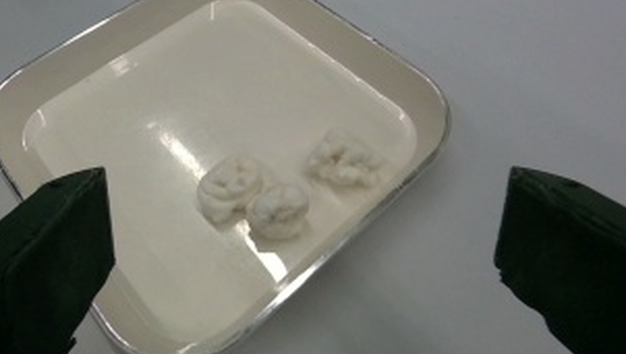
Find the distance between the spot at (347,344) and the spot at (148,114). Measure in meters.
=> 0.12m
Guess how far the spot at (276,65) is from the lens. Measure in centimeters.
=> 21cm
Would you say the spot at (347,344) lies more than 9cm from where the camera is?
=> yes
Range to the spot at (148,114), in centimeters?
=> 19cm
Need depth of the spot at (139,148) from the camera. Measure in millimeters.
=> 183mm
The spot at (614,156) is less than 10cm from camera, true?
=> no
